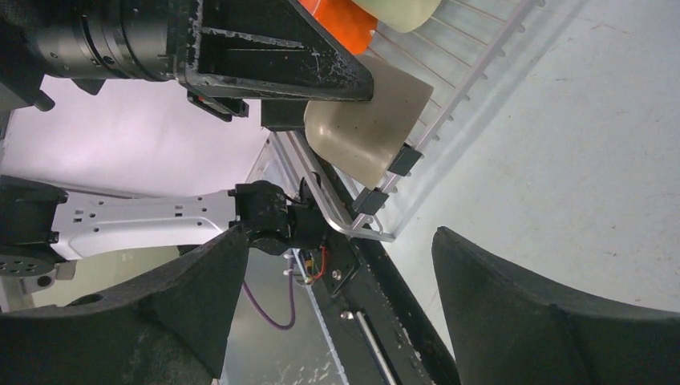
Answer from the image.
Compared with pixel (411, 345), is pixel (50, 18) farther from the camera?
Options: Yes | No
No
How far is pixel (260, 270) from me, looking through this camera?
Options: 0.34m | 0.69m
0.69m
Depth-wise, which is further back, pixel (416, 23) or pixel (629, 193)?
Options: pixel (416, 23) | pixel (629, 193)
pixel (416, 23)
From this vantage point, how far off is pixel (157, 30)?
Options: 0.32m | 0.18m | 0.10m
0.18m
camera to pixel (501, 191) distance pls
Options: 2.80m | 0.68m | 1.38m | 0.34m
0.34m
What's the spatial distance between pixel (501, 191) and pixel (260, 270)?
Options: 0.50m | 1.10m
0.50m
